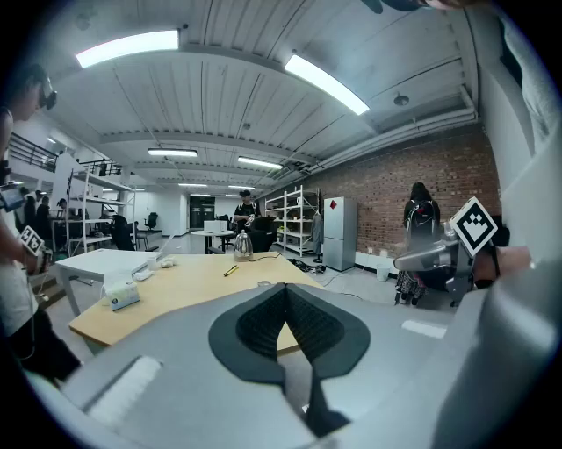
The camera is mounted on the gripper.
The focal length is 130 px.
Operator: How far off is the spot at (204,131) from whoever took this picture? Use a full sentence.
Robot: Seen from the camera, the spot at (204,131) lies at a depth of 225 cm.
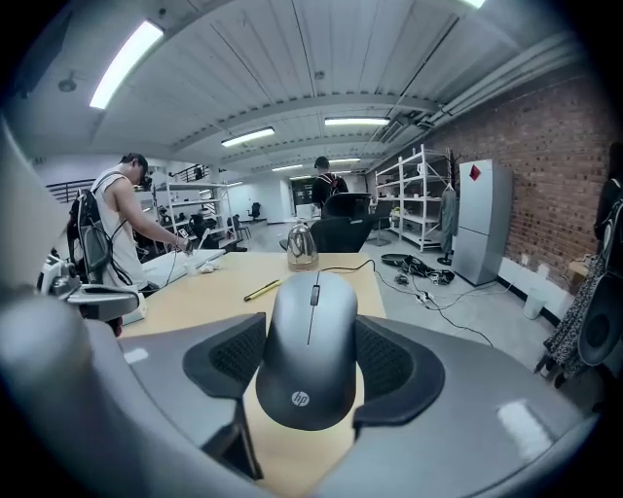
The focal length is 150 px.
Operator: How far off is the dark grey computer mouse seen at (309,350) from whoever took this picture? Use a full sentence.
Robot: Seen from the camera, the dark grey computer mouse seen at (309,350) lies at a depth of 8 cm.
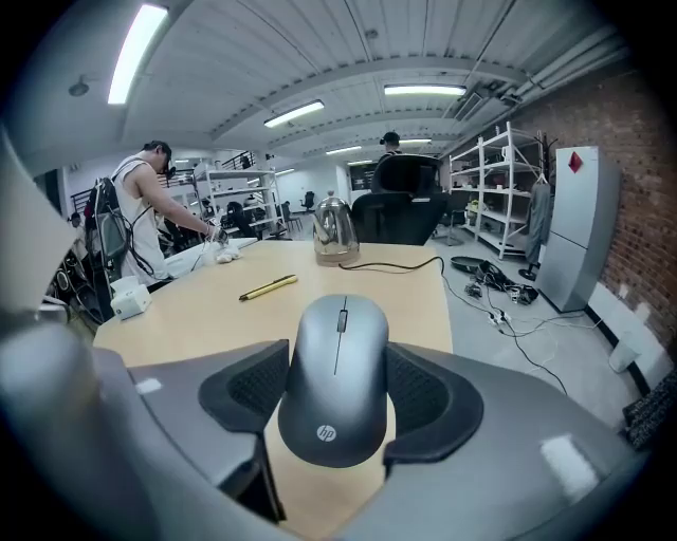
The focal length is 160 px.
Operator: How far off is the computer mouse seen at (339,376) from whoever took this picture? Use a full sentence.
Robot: Seen from the camera, the computer mouse seen at (339,376) lies at a depth of 8 cm.
